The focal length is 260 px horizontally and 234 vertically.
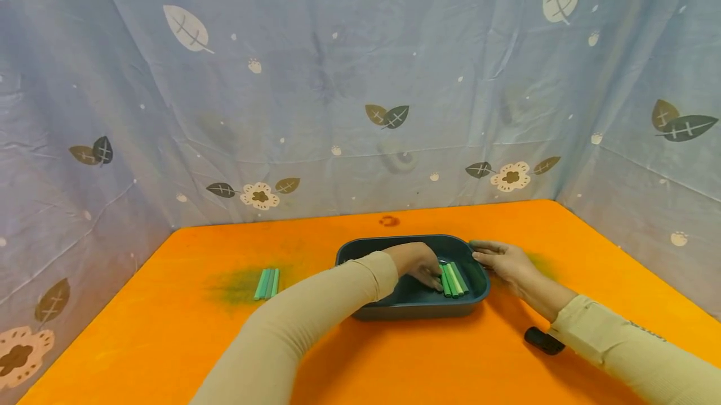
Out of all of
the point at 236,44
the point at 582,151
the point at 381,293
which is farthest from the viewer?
the point at 582,151

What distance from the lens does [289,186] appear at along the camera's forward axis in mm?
636

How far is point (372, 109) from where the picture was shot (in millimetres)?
534

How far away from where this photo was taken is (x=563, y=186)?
25.78 inches

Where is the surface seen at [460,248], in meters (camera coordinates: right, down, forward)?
(0.195, 0.099, 0.509)

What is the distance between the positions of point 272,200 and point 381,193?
10.76 inches

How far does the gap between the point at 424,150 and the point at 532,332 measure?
1.357 ft

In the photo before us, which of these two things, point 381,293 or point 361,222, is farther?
point 361,222

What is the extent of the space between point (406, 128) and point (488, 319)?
420 mm

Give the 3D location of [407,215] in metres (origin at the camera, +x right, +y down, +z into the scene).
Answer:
(0.124, 0.036, 0.677)

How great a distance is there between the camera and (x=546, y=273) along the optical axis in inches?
18.72

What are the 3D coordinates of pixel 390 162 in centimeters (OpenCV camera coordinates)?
(7.1, -10.5, 60.9)

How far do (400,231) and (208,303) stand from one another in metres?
0.417

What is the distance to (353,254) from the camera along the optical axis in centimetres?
50.8

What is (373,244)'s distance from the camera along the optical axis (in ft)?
1.667

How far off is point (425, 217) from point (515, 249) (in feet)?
0.882

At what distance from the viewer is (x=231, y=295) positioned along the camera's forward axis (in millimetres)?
491

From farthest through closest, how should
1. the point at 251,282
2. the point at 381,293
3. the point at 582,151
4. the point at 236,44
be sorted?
the point at 582,151 > the point at 251,282 > the point at 236,44 > the point at 381,293

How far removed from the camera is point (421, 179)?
644 mm

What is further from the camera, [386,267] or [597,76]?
[597,76]

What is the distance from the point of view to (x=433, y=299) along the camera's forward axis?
44.9 cm

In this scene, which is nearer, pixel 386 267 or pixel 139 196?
pixel 386 267

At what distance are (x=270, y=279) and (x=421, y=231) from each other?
1.127 feet
